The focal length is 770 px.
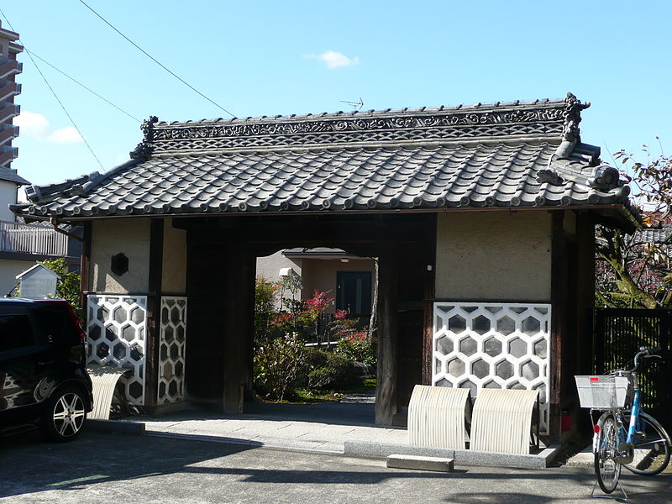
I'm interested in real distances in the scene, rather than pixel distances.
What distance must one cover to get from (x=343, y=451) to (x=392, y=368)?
1986 millimetres

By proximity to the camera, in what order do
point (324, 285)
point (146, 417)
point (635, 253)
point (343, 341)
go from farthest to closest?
point (324, 285), point (343, 341), point (635, 253), point (146, 417)

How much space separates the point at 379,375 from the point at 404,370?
1.32 feet

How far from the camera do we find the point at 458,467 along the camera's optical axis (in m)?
8.33

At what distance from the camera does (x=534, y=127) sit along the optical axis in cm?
1107

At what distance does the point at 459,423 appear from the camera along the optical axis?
8812mm

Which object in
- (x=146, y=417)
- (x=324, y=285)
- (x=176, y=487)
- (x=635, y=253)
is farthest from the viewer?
(x=324, y=285)

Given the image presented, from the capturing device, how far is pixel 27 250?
103 feet

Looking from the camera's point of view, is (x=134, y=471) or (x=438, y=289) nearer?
(x=134, y=471)

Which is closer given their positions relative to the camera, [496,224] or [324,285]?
[496,224]

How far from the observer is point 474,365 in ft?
31.1

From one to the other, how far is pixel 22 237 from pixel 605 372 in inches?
1050

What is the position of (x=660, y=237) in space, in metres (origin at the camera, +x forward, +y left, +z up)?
(22.09, -9.36, 0.42)

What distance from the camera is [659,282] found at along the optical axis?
1585cm

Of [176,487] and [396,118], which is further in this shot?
[396,118]

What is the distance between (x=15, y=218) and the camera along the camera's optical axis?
1582 inches

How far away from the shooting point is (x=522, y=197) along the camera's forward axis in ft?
28.0

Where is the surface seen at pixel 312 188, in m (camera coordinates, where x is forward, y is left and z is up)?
(10.06, 0.30, 0.83)

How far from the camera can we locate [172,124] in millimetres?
13133

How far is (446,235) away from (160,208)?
3772mm

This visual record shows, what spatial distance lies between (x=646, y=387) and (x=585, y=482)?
3.11 metres

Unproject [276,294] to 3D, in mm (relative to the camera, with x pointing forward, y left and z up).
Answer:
(26500, 2048, -1467)

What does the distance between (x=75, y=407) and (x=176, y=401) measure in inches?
101
